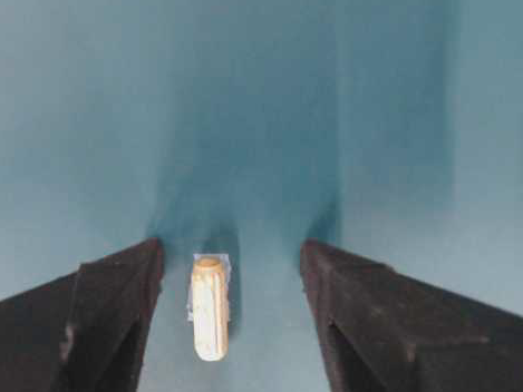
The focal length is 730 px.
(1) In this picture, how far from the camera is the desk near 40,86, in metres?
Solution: 0.171 metres
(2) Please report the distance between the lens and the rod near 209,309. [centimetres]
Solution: 16.7 centimetres
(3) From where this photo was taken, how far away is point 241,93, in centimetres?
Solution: 17.5 centimetres
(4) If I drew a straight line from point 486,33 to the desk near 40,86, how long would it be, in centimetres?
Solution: 10.6 centimetres
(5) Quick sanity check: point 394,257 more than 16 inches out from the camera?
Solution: no
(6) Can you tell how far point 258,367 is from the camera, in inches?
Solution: 7.5 inches
